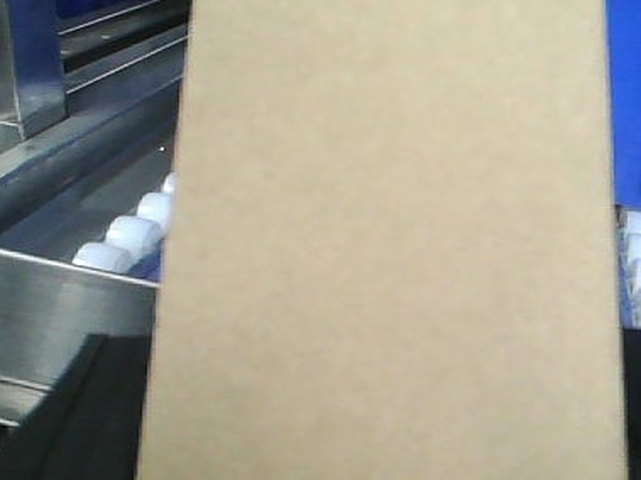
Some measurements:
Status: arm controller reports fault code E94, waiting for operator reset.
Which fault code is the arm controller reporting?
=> E94
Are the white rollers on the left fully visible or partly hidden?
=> They are partly hidden, as the row runs out of sight behind the brown object.
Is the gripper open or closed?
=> Open, around something wide
Need depth of point (580, 10) from the camera. Answer in centimeters. Answer in a sentence.
=> The distance from the camera to point (580, 10) comes out to 8.8 cm.
Camera distance of point (298, 472)? Answer in centimeters. Answer in a sentence.
=> From the look of it, point (298, 472) is 8.7 cm from the camera.
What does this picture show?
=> A large plain brown cardboard surface fills most of the view, with metal rails, a row of white rollers and some blue parts behind it.
Which is farther away in this picture, point (635, 68) or point (476, 401)? Answer in a sentence.
=> From the camera's viewpoint, the farther of point (635, 68) and point (476, 401) is point (635, 68).
What's the distance from my viewpoint to the cardboard box located at (389, 205)? Answer in centimeters. Answer in a sentence.
=> The image puts the cardboard box located at (389, 205) at a depth of 8.8 cm.
